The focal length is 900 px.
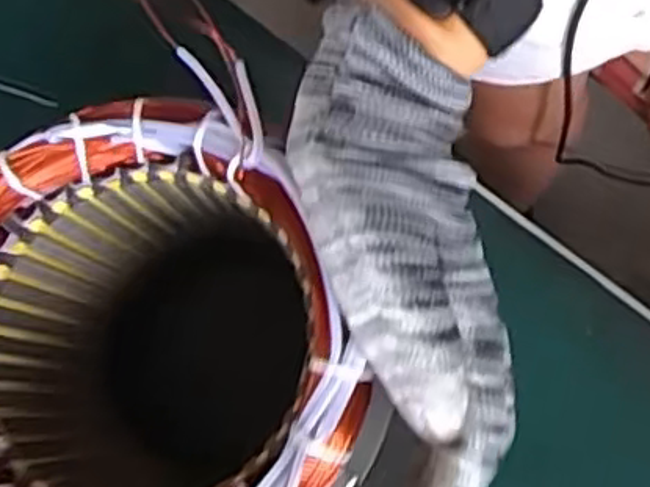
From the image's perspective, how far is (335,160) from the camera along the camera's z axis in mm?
247

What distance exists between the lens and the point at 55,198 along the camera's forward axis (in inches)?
11.79

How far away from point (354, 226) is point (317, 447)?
0.062 metres

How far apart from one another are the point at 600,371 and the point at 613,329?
0.067ft

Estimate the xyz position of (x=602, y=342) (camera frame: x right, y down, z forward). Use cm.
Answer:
(13.1, 4.6, 42.1)

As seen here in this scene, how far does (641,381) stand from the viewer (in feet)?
1.364

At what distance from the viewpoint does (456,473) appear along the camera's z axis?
0.874 ft

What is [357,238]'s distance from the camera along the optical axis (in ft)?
0.795

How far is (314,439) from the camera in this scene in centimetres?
25.5

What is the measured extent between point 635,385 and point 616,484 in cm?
4.4

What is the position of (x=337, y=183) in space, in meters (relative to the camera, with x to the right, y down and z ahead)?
(0.004, -0.017, 0.246)

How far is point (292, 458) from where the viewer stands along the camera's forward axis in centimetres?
25.5

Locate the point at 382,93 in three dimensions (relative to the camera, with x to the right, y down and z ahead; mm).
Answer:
(17, -43, 253)

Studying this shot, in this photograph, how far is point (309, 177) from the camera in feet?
0.829

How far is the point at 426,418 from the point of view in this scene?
25.4cm
